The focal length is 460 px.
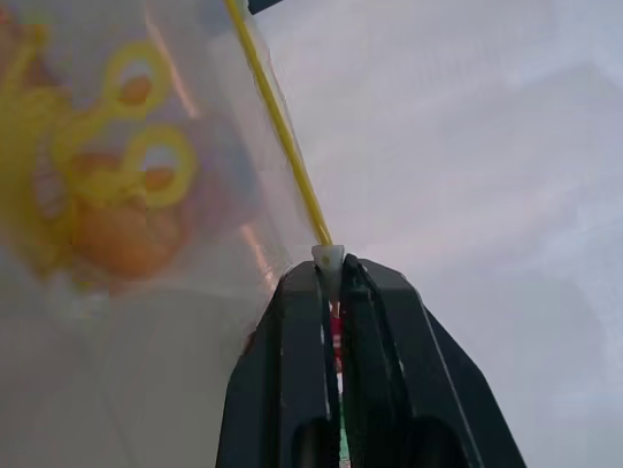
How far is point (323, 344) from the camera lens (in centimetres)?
7.1

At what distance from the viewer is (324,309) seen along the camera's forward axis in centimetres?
8.0

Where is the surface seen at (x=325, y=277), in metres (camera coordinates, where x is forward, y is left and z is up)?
(0.095, -0.003, -0.009)

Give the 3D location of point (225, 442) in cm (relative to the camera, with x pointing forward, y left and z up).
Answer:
(6.0, 1.1, -2.8)

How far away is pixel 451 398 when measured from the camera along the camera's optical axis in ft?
0.205

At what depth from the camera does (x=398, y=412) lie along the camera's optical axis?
6.3cm

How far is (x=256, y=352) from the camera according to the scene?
7.1 cm

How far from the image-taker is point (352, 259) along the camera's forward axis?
0.316ft

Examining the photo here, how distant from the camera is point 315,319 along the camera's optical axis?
0.247 ft

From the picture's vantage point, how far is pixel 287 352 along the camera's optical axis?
68mm

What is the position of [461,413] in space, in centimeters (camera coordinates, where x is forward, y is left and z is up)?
(6.1, -2.0, -2.4)

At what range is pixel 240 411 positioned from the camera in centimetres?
6.3
